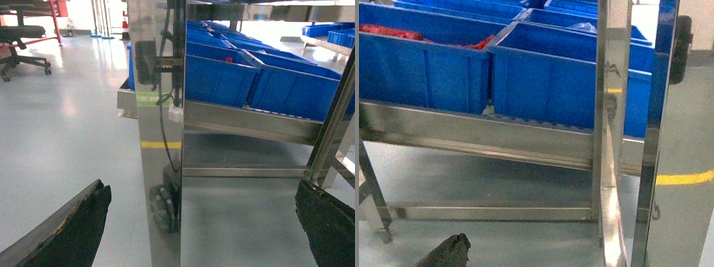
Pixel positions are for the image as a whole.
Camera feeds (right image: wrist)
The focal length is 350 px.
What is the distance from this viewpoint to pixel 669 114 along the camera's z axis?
0.591 ft

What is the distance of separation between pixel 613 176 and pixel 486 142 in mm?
332

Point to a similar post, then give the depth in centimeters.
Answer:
[681, 167], 19.2 centimeters

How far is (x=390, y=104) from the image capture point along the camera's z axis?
2.934ft

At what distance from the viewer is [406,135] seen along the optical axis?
3.010 feet

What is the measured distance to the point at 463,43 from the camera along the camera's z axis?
115.7cm

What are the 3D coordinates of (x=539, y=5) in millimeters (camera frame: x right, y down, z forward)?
(24, -695, 1984)

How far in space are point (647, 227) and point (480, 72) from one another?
0.70 metres

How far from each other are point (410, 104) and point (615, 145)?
528mm

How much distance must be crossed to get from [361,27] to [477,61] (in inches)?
18.81

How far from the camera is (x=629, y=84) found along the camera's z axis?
0.84 meters

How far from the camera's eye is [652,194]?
20.5 cm

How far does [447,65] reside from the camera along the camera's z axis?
0.86 meters

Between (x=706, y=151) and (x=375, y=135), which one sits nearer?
(x=706, y=151)

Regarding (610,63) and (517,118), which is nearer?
(610,63)

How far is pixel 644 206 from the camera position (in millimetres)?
223

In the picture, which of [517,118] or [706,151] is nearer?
[706,151]

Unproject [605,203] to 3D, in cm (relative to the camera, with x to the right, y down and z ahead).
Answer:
(14.9, 15.2, 73.2)
